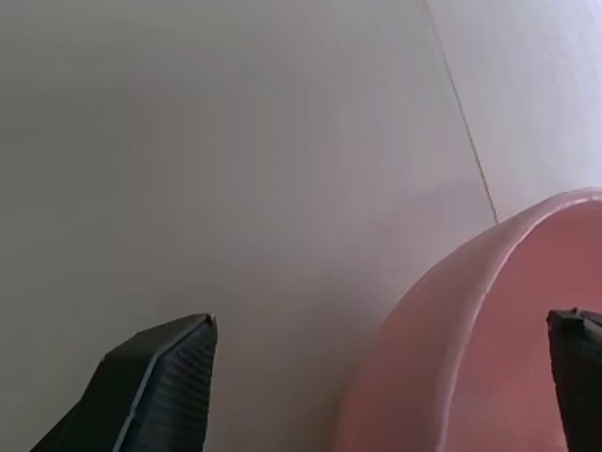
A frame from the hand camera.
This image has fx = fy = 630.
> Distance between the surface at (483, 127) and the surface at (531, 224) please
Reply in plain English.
The distance is about 11.0 centimetres.
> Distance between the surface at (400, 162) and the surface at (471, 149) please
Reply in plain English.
The distance is about 3.9 centimetres.
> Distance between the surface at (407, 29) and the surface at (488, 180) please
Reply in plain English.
The distance is about 5.8 centimetres.
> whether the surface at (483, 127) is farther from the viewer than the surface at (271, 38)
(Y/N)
Y
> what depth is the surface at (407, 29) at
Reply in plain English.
Roughly 20.2 centimetres from the viewpoint.
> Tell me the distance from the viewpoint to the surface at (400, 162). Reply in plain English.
I'd estimate 18.7 centimetres.
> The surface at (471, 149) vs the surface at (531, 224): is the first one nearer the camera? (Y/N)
N
